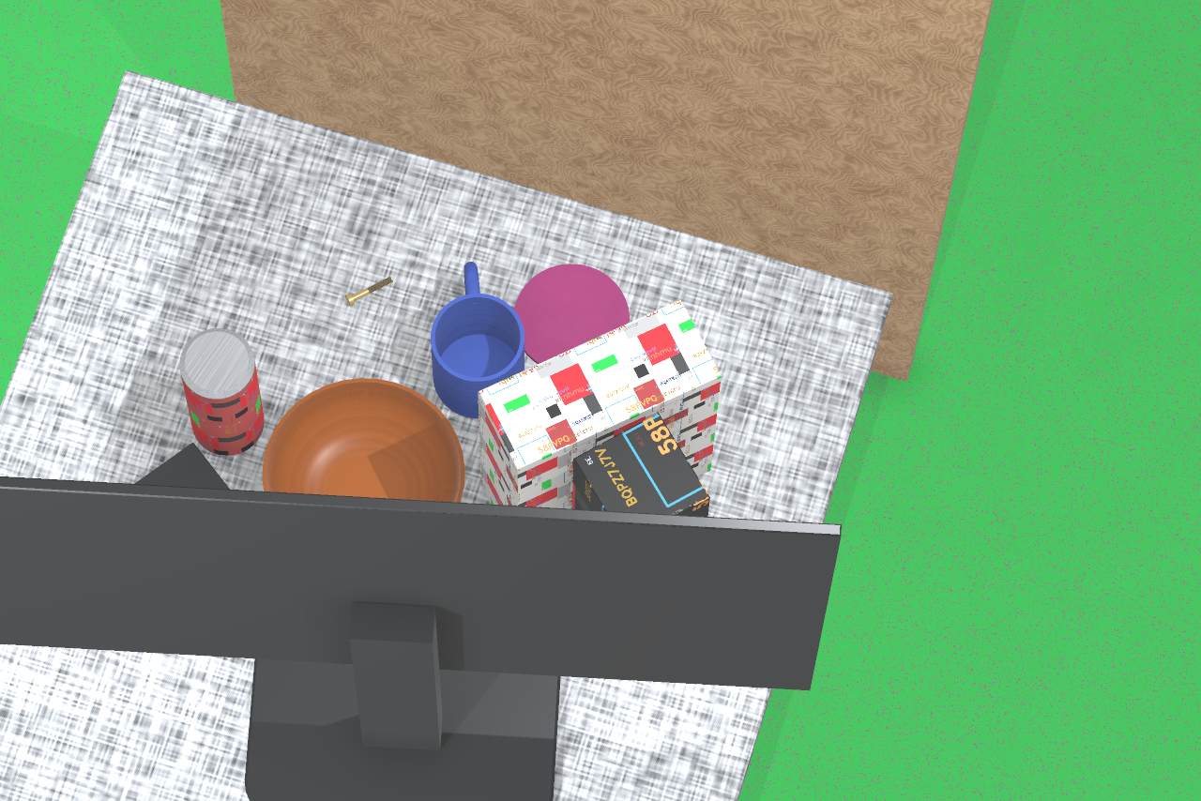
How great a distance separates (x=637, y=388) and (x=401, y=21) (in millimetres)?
664

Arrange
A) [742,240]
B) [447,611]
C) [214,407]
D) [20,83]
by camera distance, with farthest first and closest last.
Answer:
[20,83] > [742,240] > [214,407] > [447,611]

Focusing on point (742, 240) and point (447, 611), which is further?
point (742, 240)

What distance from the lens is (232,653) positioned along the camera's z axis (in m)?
3.258

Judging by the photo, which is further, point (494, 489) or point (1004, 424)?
point (1004, 424)

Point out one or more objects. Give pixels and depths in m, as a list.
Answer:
- can (222, 391): 3.325 m
- box (597, 406): 3.247 m

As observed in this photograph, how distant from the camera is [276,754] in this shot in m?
3.366

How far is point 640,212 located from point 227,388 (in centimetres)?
79.2

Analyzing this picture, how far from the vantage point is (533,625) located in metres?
3.153

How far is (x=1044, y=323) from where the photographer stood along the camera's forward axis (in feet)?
13.940

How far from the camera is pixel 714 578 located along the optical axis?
3032 millimetres

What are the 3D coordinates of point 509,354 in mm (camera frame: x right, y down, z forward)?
(-67, -34, 3475)

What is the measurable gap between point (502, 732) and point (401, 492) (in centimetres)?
19.6

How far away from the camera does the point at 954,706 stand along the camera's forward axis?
162.56 inches

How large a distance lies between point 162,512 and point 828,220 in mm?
1096

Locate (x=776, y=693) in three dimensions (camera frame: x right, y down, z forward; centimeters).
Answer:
(15.4, 25.6, 413.1)

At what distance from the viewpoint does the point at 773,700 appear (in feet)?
13.546

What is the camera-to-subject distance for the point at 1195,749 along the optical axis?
4119 mm
